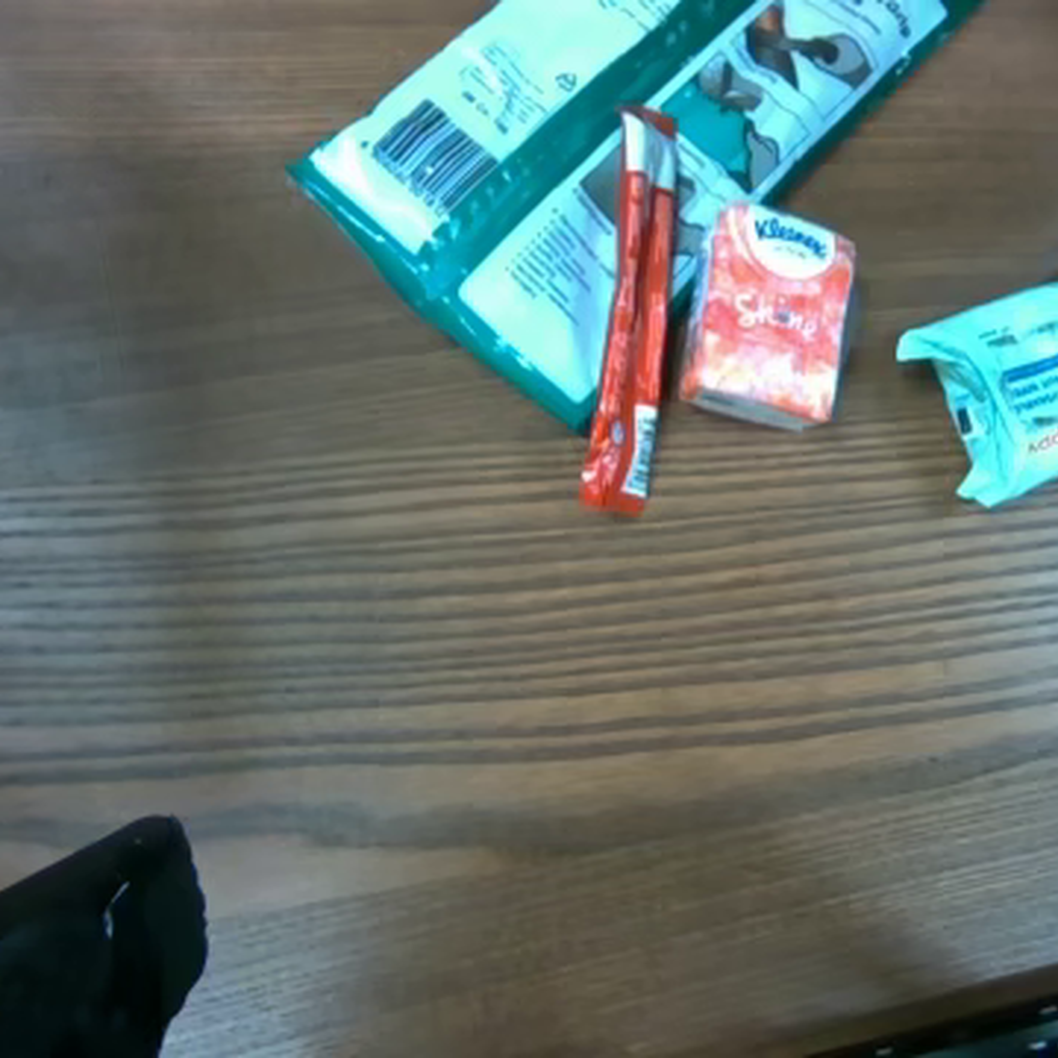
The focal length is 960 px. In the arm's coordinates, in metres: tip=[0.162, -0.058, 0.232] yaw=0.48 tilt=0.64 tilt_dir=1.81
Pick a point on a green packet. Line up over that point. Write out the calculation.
Green packet: pixel (462, 180)
Where the gripper would land: (537, 736)
Error right in the image: about -0.033 m
Error up in the image: about 0.198 m
Image right, in the arm's axes = (cos(yaw), sin(yaw)) = (cos(0.48), sin(0.48)) = (0.887, 0.462)
Image up, in the arm's axes = (-sin(yaw), cos(yaw)) = (-0.462, 0.887)
Move = error right * image right + error up * image up = -0.033 * (0.887, 0.462) + 0.198 * (-0.462, 0.887) = (-0.121, 0.160) m
Goal = tip + move = (0.162, -0.058) + (-0.121, 0.160) = (0.041, 0.102) m
Distance to move = sqrt((-0.121)^2 + 0.160^2) = 0.201 m
Lined up before moving (within 0.02 m)? 0.201 >= 0.02, so no
